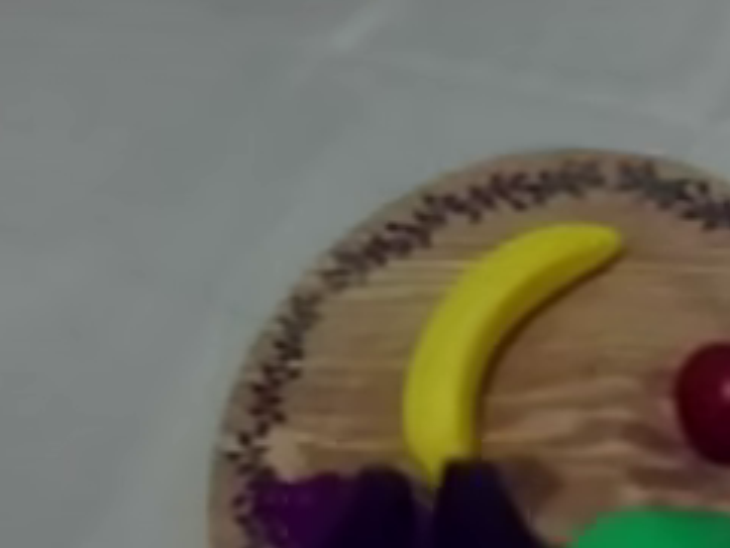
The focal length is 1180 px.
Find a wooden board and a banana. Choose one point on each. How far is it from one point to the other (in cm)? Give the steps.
Wooden board: pixel (719, 264), depth ~ 52.4 cm
Banana: pixel (513, 280), depth ~ 52.2 cm
Gap in the image plane ~ 9.3 cm
Depth gap = 52.4 - 52.2 = 0.2 cm
Distance = sqrt(gap in the image plane**2 + depth gap**2) = sqrt(9.3**2 + 0.2**2) = 9.3 cm
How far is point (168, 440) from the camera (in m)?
0.573
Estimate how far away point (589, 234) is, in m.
0.533
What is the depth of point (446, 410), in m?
0.503
